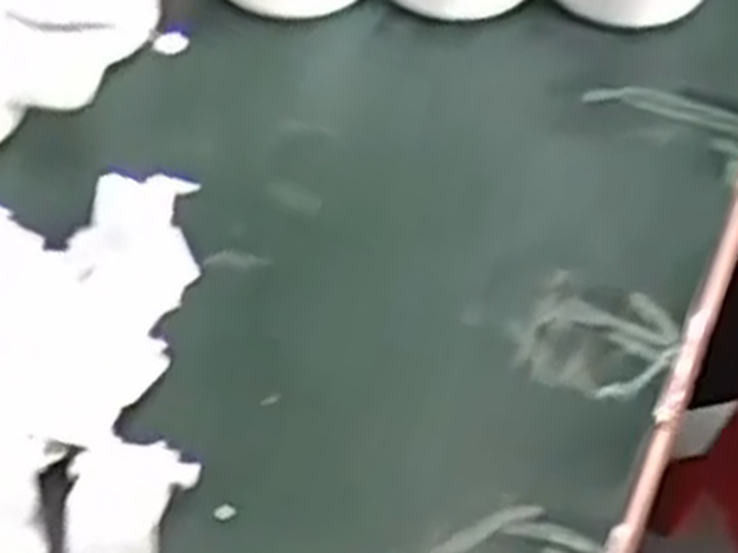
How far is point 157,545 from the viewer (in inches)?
12.86

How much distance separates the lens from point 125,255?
0.385 meters

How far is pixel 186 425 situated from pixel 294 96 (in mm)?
147

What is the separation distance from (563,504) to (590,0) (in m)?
0.215

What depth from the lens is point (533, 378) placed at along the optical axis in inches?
14.71

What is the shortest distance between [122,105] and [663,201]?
0.184 m

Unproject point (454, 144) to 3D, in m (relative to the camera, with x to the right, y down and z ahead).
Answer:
(0.029, -0.045, 0.460)

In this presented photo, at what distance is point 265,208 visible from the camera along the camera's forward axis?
41.5cm

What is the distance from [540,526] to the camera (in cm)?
34.1

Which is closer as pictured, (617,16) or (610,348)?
(610,348)

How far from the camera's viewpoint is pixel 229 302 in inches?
15.29

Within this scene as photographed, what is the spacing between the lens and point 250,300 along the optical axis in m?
0.391

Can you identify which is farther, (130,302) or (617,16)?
(617,16)

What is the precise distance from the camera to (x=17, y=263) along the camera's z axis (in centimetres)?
37.9

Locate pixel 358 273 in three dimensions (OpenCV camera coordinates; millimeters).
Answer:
(-3, -1, 395)

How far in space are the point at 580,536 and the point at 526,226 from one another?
0.448 ft

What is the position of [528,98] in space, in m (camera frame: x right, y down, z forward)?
(0.056, -0.062, 0.480)

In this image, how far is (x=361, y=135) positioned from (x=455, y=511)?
0.488ft

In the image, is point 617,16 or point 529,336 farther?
point 617,16

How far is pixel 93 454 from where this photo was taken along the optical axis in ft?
1.106

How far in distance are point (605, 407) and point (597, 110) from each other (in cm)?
14.0

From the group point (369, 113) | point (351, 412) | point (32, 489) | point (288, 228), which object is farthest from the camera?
point (369, 113)

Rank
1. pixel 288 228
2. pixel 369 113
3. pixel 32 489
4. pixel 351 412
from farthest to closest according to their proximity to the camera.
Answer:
1. pixel 369 113
2. pixel 288 228
3. pixel 351 412
4. pixel 32 489
